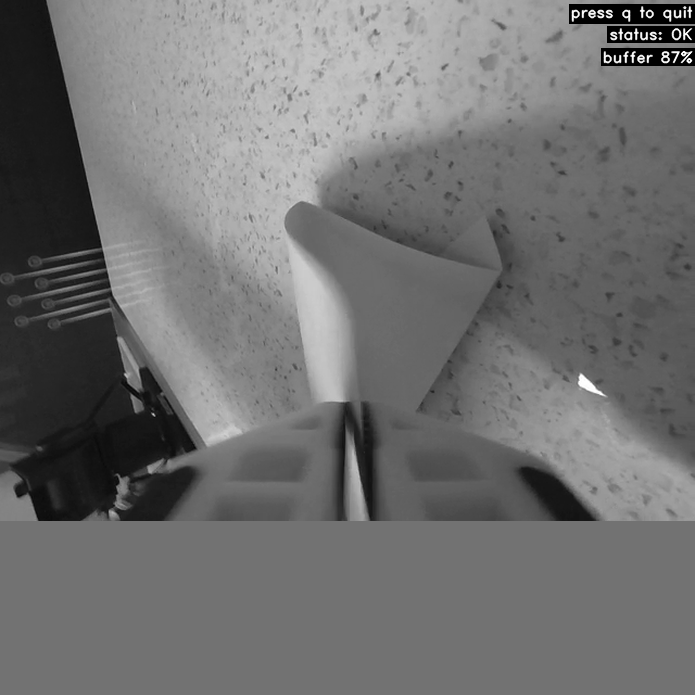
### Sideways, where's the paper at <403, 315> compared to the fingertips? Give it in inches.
0.5 to the right

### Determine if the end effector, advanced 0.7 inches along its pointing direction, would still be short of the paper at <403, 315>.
yes

